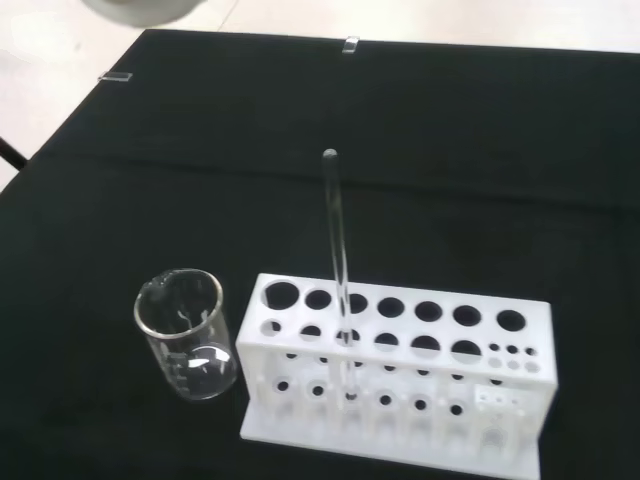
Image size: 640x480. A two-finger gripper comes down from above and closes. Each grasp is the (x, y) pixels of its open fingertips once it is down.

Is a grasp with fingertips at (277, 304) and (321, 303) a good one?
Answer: No

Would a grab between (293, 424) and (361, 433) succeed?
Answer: No

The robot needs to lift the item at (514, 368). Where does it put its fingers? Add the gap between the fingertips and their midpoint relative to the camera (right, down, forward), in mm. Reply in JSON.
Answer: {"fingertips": [[302, 179], [370, 190]], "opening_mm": 44, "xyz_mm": [8, -35, 377]}

